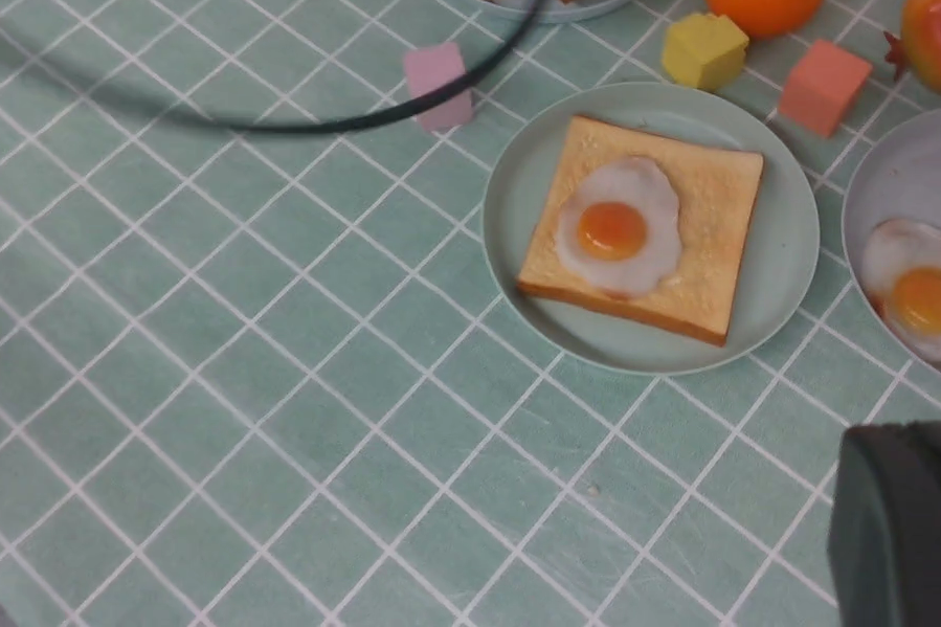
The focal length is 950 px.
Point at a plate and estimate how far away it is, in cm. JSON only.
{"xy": [678, 112], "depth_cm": 57.6}
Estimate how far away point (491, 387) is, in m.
0.51
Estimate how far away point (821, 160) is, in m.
0.57
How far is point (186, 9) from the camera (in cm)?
63.4
